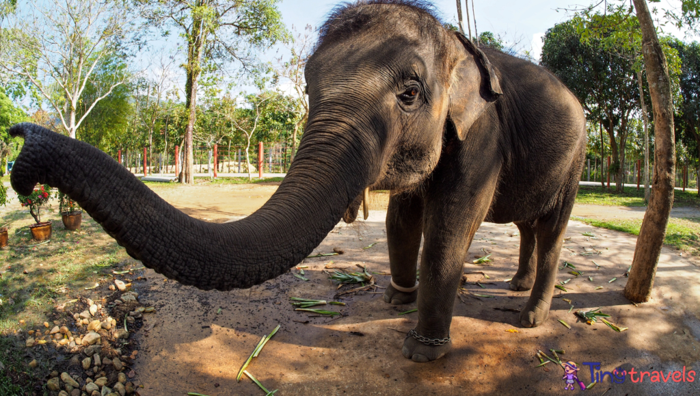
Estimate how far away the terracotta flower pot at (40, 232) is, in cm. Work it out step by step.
Opposite edges: (29, 228), (51, 228)
Actual span: about 31.5 cm
Span in pixels = 51 - 29 = 22 px
Focal length: about 410 px
Distance from the camera = focal length * actual span / span in pixels = 410 * 31.5 / 22 = 587.0 cm
